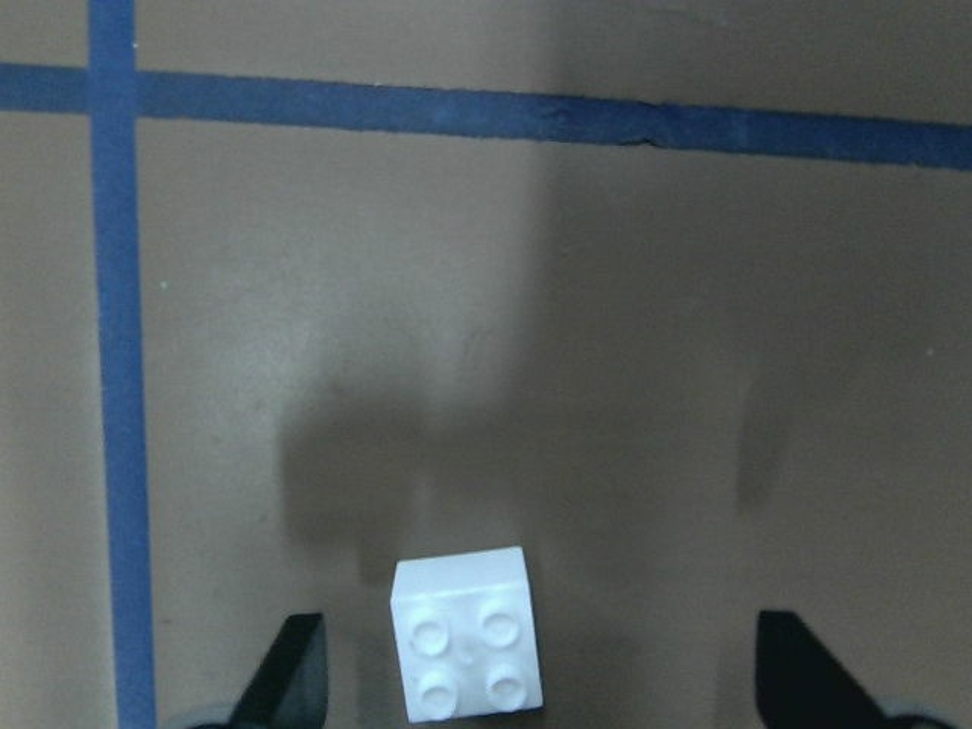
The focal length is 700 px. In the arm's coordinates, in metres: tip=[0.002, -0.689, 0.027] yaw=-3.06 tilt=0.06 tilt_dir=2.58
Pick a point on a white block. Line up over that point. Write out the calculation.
White block: pixel (460, 606)
Spot straight below the gripper: (534, 576)
Offset right in the image ≈ -0.019 m
Offset up in the image ≈ 0.000 m
Image right, in the arm's axes = (cos(yaw), sin(yaw)) = (cos(-3.06), sin(-3.06)) = (-0.997, -0.082)
Image up, in the arm's axes = (-sin(yaw), cos(yaw)) = (0.082, -0.997)
Move = offset right × image right + offset up × image up = -0.019 × (-0.997, -0.082) + 0.000 × (0.082, -0.997) = (0.019, 0.002) m
New position = tip + move = (0.002, -0.689) + (0.019, 0.002) = (0.021, -0.687) m
Distance to move = √(0.019² + 0.002²) = 0.019 m
Lined up already (within 0.02 m)? 0.019 < 0.02, so yes
